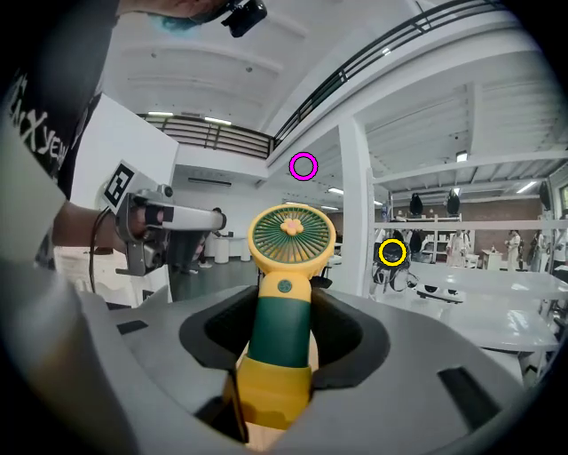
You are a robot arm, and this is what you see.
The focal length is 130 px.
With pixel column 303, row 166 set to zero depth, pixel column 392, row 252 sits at -6.8 feet.
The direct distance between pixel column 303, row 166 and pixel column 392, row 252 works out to 8.9 feet.
